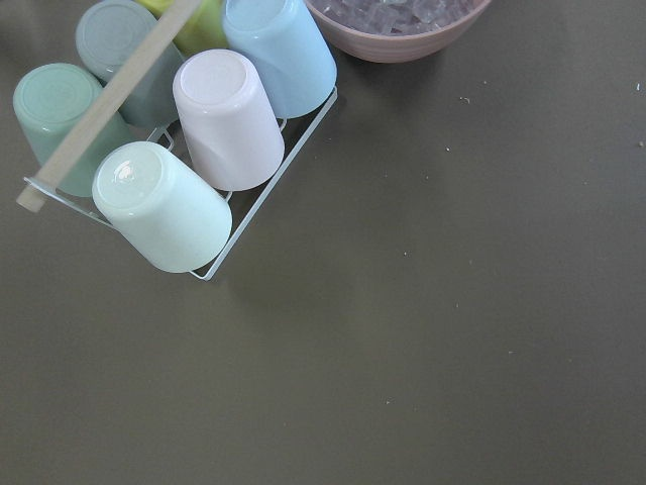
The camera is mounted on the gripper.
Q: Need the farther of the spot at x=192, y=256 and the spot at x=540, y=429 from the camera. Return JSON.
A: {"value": "spot at x=540, y=429"}
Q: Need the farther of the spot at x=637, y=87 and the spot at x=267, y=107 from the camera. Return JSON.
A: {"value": "spot at x=637, y=87"}
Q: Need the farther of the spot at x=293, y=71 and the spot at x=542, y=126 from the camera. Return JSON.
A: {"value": "spot at x=542, y=126"}
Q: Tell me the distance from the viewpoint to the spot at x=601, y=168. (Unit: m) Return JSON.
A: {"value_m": 0.447}
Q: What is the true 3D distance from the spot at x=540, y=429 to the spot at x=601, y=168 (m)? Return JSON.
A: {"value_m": 0.249}
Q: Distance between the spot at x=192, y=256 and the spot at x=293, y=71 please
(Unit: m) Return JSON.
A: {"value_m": 0.155}
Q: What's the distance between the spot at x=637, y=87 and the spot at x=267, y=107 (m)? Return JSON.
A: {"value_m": 0.373}
